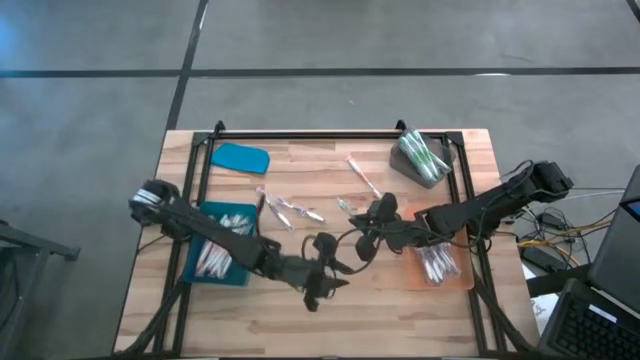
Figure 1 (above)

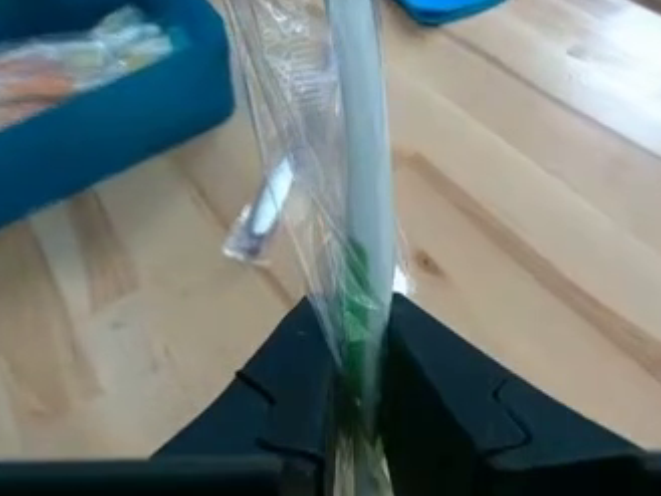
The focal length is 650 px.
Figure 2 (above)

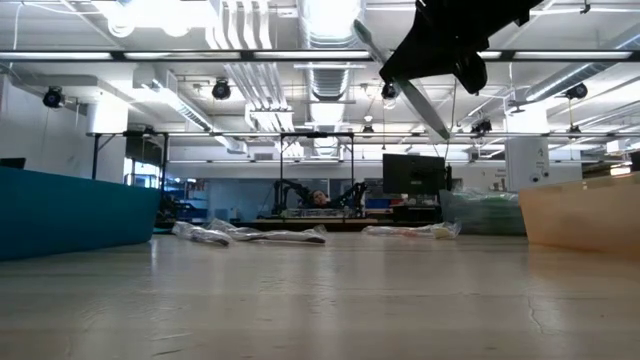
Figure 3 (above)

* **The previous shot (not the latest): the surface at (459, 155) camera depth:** 38.7 cm.
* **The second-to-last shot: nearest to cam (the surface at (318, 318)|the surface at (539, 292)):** The surface at (318, 318).
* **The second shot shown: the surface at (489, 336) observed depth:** 31.3 cm.
